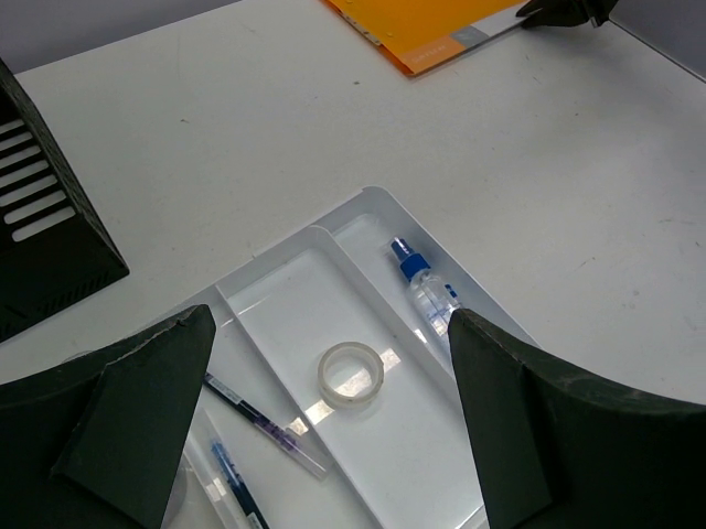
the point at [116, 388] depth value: 4 inches
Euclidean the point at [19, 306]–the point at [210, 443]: 7 inches
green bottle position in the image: not in the image
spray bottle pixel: [424, 289]
